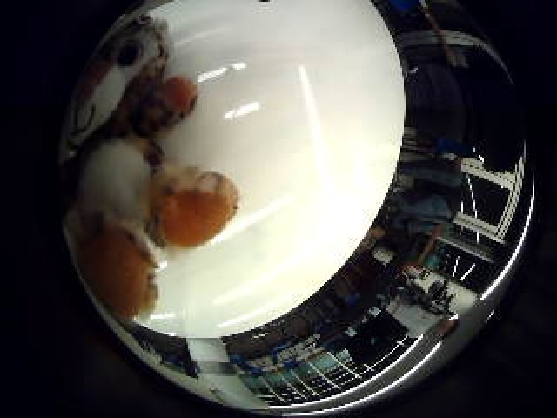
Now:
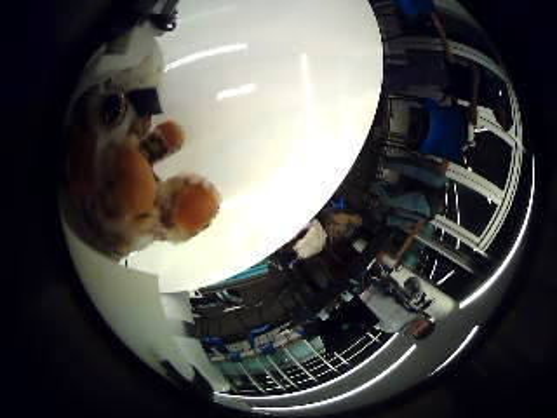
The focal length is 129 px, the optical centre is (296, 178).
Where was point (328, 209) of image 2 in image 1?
hidden
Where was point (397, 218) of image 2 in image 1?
[418, 224]
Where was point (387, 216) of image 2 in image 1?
[408, 223]
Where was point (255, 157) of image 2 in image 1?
[294, 223]
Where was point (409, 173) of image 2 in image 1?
[427, 177]
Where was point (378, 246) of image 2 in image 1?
[404, 259]
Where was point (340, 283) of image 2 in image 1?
[366, 296]
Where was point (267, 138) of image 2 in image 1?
[306, 198]
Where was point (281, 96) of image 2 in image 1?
[319, 143]
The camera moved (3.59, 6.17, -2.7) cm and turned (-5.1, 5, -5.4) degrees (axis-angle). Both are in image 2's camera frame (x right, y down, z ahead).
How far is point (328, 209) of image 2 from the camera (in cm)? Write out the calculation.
Same point in image 1: hidden, so can't triangulate
Depth ~ 112.9 cm
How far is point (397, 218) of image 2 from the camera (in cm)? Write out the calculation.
Same point in image 1: (418, 224)
Lens distortion: too large to triangulate
Depth ~ 104.9 cm
